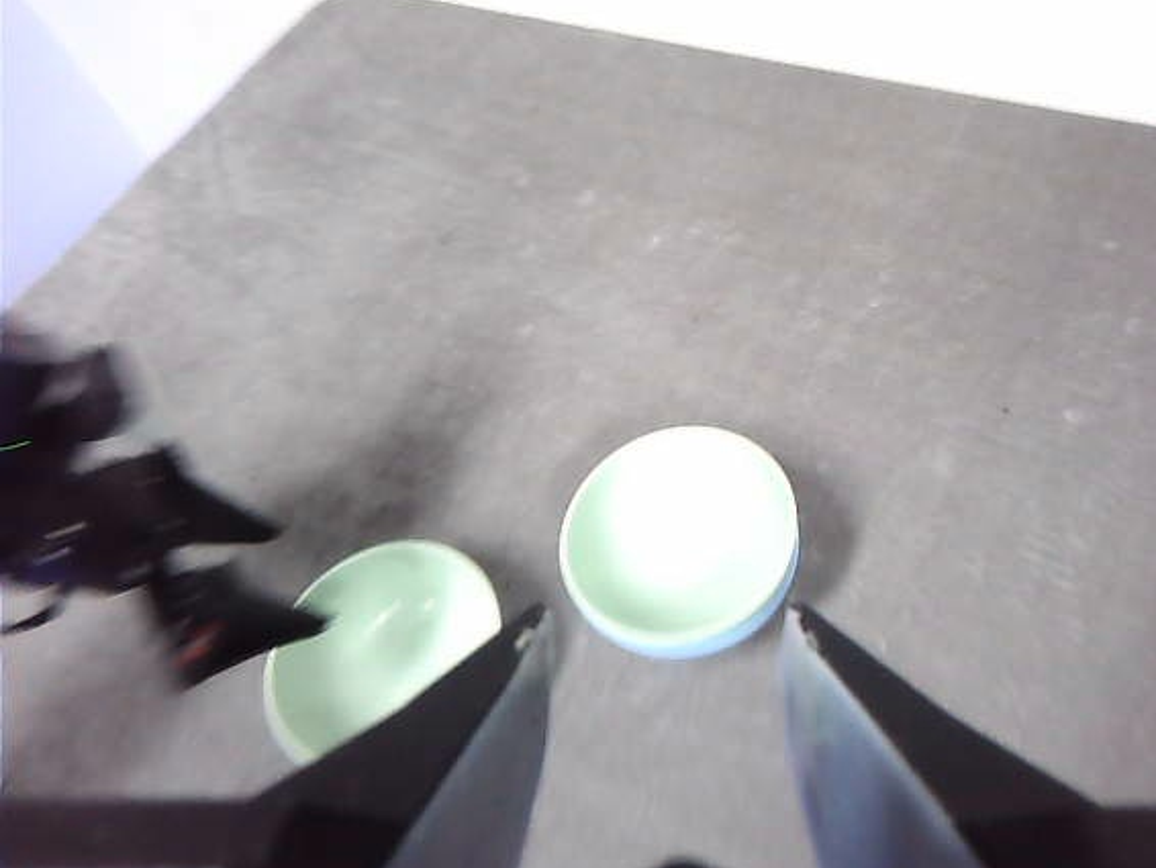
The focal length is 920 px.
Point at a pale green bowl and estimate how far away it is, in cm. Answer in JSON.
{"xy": [411, 605], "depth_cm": 57.0}
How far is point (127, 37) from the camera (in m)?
1.17
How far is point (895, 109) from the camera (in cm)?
75.2
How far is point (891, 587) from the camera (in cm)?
54.1
